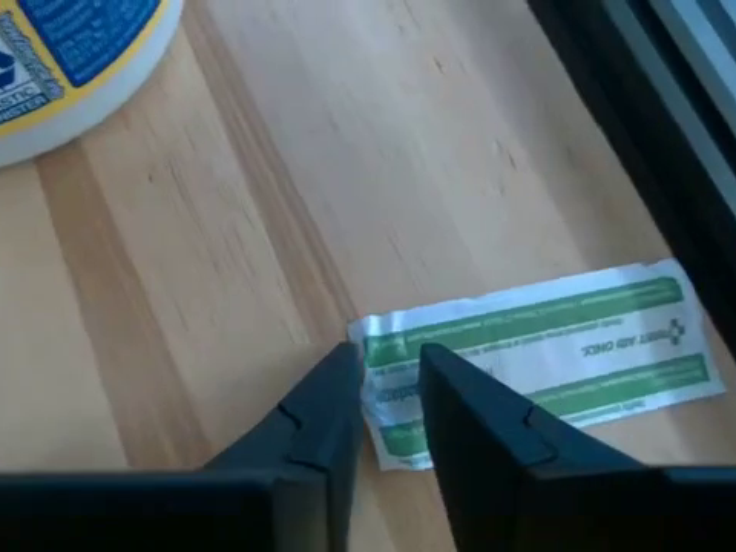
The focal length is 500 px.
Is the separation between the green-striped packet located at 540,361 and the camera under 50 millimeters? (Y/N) N
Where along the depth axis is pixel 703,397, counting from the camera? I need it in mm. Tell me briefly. 118 millimeters or so.
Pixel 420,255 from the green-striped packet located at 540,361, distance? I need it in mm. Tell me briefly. Just about 35 millimeters.
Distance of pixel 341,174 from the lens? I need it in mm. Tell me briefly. The camera is 111 millimeters from pixel 341,174.
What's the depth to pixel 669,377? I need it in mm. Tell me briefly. Depth: 116 millimeters.
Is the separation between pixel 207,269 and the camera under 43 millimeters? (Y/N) N
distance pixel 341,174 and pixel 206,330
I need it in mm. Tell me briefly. Just about 45 millimeters.
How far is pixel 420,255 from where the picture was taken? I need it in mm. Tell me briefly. 111 millimeters, roughly.
